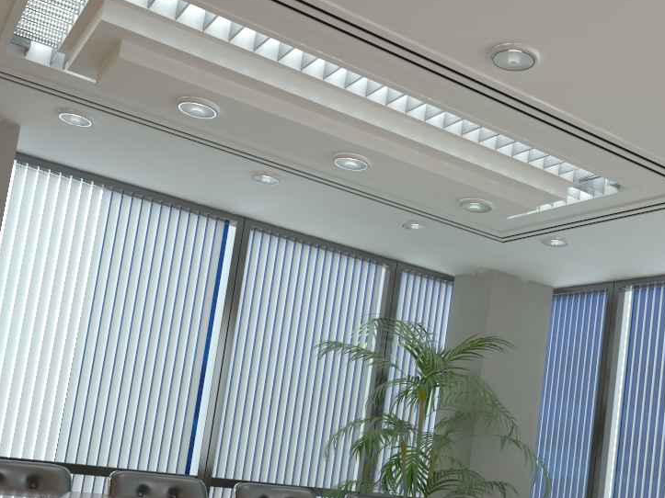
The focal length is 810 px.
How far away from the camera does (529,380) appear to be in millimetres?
7741

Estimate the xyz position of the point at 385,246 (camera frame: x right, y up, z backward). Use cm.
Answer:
(49, 2, -749)

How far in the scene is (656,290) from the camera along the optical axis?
7178mm

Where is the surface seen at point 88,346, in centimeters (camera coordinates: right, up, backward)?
(-193, -78, -651)

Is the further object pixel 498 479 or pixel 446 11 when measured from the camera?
pixel 498 479

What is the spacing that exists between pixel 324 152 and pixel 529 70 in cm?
137

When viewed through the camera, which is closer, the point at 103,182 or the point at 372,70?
the point at 372,70

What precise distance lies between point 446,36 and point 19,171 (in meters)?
4.02

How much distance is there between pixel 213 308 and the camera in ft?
23.4

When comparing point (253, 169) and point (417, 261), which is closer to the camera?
point (253, 169)

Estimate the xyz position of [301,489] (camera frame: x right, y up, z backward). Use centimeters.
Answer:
(-23, -171, -565)

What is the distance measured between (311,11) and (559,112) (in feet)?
4.57

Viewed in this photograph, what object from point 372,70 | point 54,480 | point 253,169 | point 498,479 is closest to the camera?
point 372,70

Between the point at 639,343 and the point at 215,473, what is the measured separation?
13.0ft

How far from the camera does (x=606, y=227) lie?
234 inches

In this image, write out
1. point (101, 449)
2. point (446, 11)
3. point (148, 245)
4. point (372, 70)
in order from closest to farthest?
1. point (446, 11)
2. point (372, 70)
3. point (101, 449)
4. point (148, 245)

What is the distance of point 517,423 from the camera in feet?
24.9

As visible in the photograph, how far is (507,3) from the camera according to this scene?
3366 mm

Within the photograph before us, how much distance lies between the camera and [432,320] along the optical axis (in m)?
8.20

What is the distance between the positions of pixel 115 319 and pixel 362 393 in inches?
95.5

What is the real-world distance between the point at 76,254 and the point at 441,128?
3.34m

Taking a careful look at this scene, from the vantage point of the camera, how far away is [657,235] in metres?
5.94

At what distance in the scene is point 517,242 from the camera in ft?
21.7
